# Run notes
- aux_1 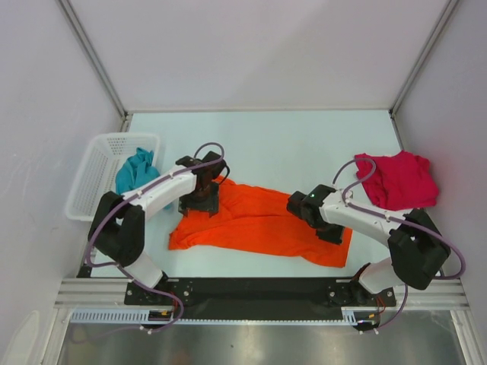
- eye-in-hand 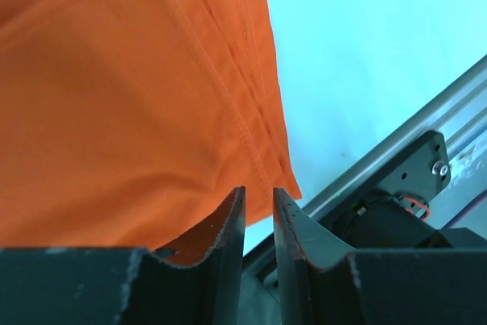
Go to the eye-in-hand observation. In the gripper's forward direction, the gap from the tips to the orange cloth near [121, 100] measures 1.7 in.
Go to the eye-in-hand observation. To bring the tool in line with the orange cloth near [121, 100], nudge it left.
